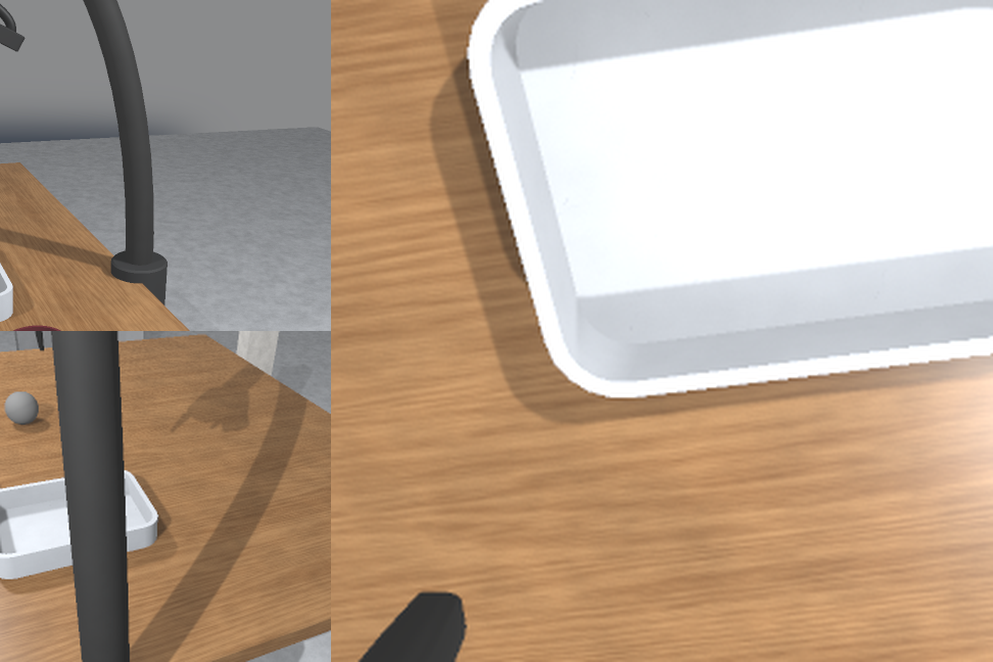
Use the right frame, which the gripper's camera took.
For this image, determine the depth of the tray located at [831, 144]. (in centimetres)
approx. 34.1 centimetres
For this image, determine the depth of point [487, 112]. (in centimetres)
approx. 31.7 centimetres
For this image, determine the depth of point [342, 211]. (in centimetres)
approx. 38.0 centimetres
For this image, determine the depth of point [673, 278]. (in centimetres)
approx. 37.4 centimetres
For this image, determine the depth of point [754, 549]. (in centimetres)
approx. 43.8 centimetres
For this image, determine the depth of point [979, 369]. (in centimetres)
approx. 38.1 centimetres
